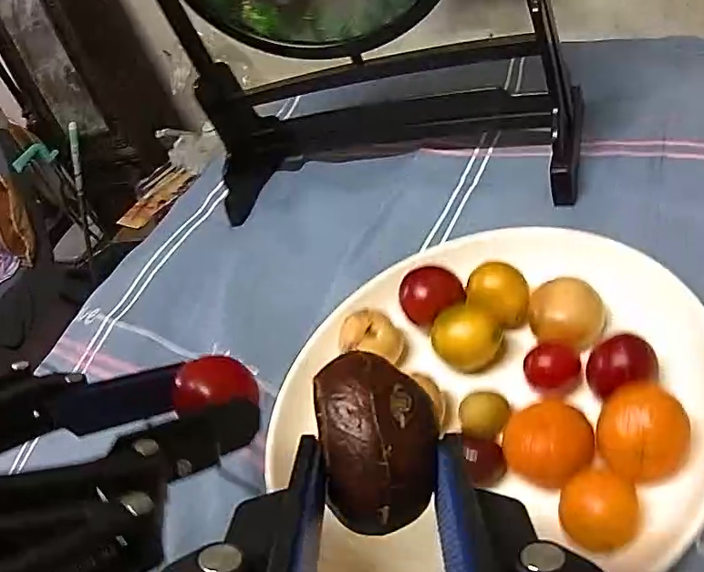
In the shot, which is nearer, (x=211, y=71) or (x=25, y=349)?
(x=211, y=71)

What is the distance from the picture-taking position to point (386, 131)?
1.705ft

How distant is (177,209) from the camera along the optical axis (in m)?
0.651

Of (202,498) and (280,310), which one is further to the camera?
(280,310)

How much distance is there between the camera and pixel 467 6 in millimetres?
1025

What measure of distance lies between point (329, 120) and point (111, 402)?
423 mm

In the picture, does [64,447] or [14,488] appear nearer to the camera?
[14,488]

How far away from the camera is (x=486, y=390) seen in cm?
28.8

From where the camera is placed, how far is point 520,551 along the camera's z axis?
0.256 ft

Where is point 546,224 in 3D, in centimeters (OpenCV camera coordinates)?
(14.7, -4.7, 40.6)

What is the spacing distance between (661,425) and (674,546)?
0.054 m

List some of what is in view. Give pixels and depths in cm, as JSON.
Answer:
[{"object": "plum", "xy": [215, 383], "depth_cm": 18.8}, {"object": "dark brown mangosteen", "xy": [375, 452], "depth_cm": 11.2}]

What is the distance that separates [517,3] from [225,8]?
0.713 m

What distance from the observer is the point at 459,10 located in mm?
1043

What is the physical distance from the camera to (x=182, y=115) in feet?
5.229

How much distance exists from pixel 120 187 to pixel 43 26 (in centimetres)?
61.0

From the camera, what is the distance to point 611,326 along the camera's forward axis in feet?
0.982

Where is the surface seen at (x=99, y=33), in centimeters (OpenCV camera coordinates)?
(-72.6, -72.4, 137.3)
